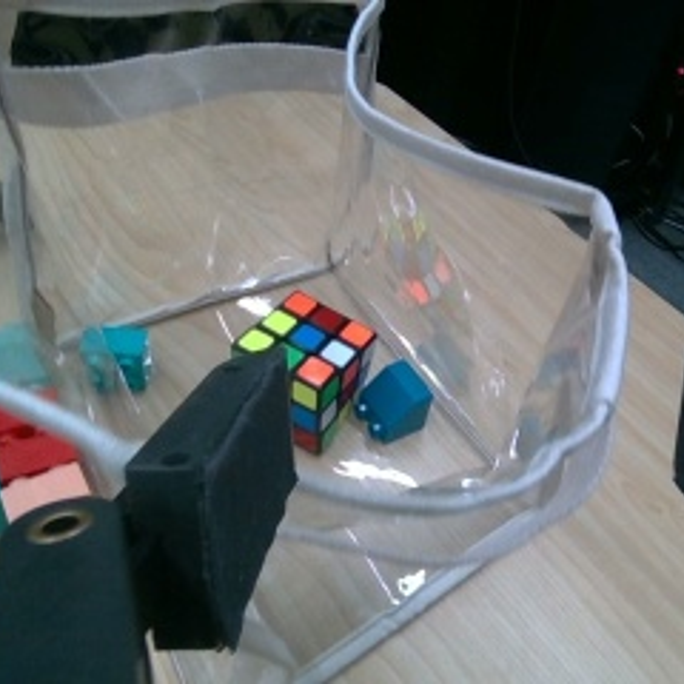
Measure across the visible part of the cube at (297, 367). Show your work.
Real span ≈ 7.0 cm
Endpoints: (240, 336), (353, 397)
Span in the image = √((353 − 240)² + (397 − 336)²) = 128 px
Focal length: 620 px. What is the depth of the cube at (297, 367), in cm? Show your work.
Depth = focal length × real span ÷ span in the image = 620 × 7.0 ÷ 128 = 33.9 cm
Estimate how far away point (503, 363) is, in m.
0.433
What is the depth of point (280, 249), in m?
0.471
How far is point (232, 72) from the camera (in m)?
0.313
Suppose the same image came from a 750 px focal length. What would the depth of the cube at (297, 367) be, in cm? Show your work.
Depth = focal length × real span ÷ span in the image = 750 × 7.0 ÷ 128 = 41.0 cm
